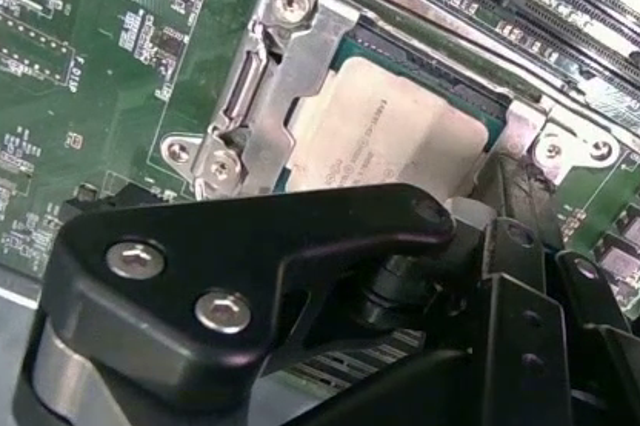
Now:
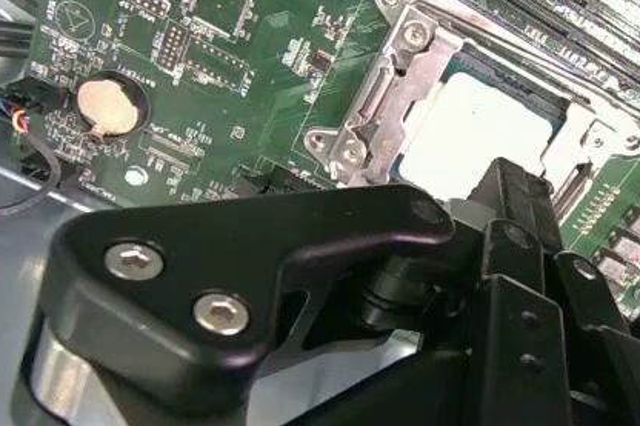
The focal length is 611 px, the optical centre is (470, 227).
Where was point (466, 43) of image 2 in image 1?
[364, 17]
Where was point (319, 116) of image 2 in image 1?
[178, 117]
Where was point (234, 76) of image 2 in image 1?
[57, 64]
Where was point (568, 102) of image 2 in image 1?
[509, 98]
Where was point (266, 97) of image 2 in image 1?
[104, 93]
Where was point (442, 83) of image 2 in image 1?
[333, 72]
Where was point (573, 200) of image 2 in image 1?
hidden
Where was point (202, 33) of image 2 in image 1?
[3, 4]
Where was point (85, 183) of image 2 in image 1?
out of view
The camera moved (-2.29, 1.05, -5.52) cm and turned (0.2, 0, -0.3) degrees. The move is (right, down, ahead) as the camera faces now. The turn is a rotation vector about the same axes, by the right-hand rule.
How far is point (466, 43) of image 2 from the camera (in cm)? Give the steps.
Same point in image 1: (364, 17)
Lens distortion: small
With the camera's turn undone = (364, 17) rotated by (-0.2, 0, 0.3) degrees = (365, 19)
Shift in x = 365 - 466 = -101 px
Pixels from centre = 365 - 470 = -105 px
Depth = (focal length * move right - pixels from centre * move ahead) / shift = (611 * (-2.29) - (-105) * (-5.52)) / (-101) = (-1399.19 - 579.6) / (-101) = -1978.79 / (-101) = 19.6 cm
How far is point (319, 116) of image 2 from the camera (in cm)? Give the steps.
Same point in image 1: (178, 117)
Lens distortion: small
With the camera's turn undone = (178, 117) rotated by (-0.2, 0, 0.3) degrees = (179, 118)
Shift in x = 179 - 319 = -140 px
Pixels from centre = 179 - 470 = -291 px
Depth = (focal length * move right - pixels from centre * move ahead) / shift = (611 * (-2.29) - (-291) * (-5.52)) / (-140) = (-1399.19 - 1606.32) / (-140) = -3005.51 / (-140) = 21.5 cm
